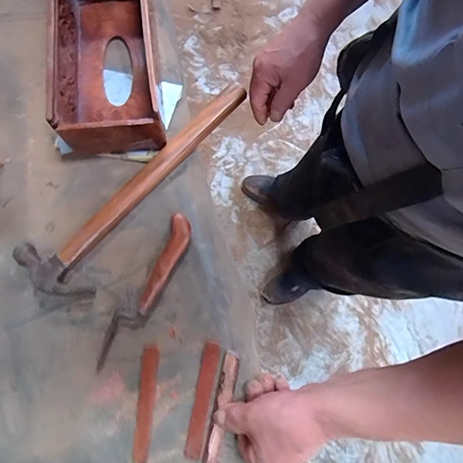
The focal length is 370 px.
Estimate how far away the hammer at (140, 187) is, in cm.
48.3
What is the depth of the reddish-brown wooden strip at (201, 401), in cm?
41.7
